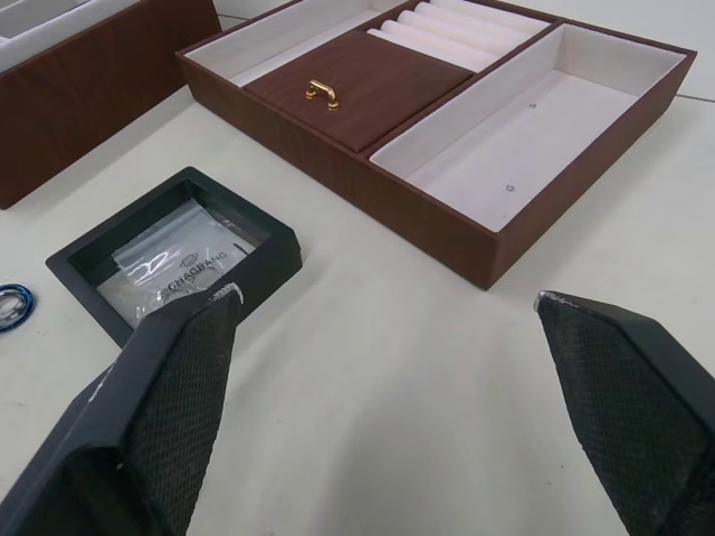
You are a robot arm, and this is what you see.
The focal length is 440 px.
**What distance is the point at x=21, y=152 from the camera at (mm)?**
about 208 mm

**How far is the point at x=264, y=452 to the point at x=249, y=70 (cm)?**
about 22.2 cm

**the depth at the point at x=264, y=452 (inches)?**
about 5.1 in

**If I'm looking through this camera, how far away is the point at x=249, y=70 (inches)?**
about 10.3 in

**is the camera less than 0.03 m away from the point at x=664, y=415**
no

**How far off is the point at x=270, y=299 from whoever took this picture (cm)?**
about 16.4 cm

